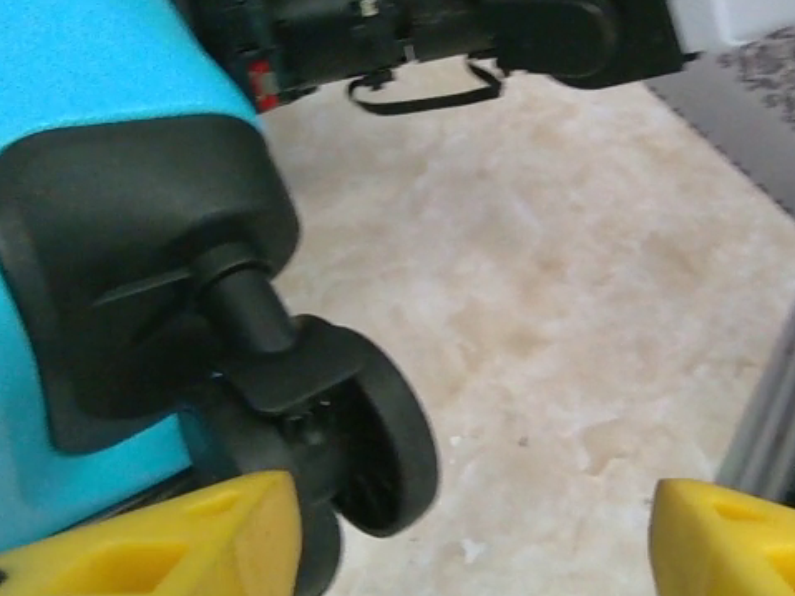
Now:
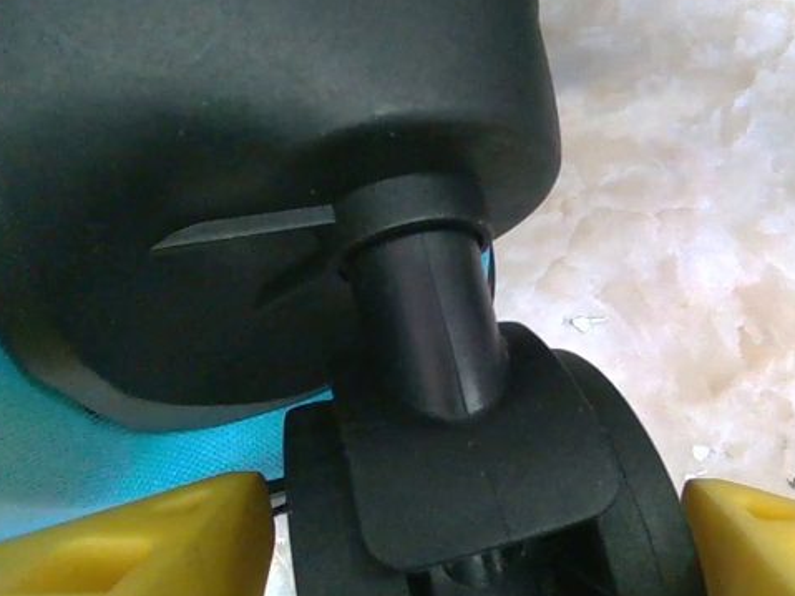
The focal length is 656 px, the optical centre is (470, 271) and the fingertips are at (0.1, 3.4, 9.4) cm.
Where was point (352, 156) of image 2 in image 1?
[196, 237]
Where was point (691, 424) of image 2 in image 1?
[444, 422]
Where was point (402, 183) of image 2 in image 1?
[223, 247]
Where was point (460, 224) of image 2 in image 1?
[257, 264]
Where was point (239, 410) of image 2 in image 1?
[135, 424]
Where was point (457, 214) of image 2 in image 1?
[254, 258]
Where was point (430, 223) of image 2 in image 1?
[241, 265]
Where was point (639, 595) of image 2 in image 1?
[397, 417]
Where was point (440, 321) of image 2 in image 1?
[259, 310]
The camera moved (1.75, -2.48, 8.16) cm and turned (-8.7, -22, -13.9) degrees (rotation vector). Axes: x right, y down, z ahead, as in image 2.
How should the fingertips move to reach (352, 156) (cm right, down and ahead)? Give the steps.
Match in image 1: (196, 237)
Lens distortion: small
Without the rotation = (196, 237) rotated by (8.7, 22, 13.9) degrees = (484, 109)
Parallax in x = 484 - 352 = 132 px
Pixels from centre = 484 - 470 = 14 px
Depth = (focal length · move right - pixels from centre · move ahead) / parallax = (656 · 1.75 - 14 · 8.16) / 132 = (1148 - 114.24) / 132 = 1033.76 / 132 = 7.8 cm
Right of the camera = (x - centre x) · depth / focal length = (352 - 470) · 7.8 / 656 = -1.4 cm
Down from the camera = (y - centre y) · depth / focal length = (156 - 271) · 7.8 / 656 = -1.4 cm
Offset = (right, down, depth) - fingertips = (-1.4, -1.4, 7.8) - (0.1, 3.4, 9.4) = (-1.5, -4.8, -1.6) cm
Between the fingers? no
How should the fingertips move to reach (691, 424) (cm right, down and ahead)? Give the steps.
Match in image 1: (444, 422)
Lens distortion: small
Without the rotation = (444, 422) rotated by (8.7, 22, 13.9) degrees = (675, 345)
Parallax in y = 345 - 424 = -79 px
Pixels from centre = 345 - 271 = 74 px
Depth = (focal length · move down - pixels from centre · move ahead) / parallax = (656 · (-2.48) - 74 · 8.16) / (-79) = (-1626.88 - 603.84) / (-79) = -2230.72 / (-79) = 28.2 cm
Right of the camera = (x - centre x) · depth / focal length = (691 - 470) · 28.2 / 656 = 9.5 cm
Down from the camera = (y - centre y) · depth / focal length = (424 - 271) · 28.2 / 656 = 6.6 cm
Offset = (right, down, depth) - fingertips = (9.5, 6.6, 28.2) - (0.1, 3.4, 9.4) = (9.4, 3.2, 18.8) cm
Between the fingers? no
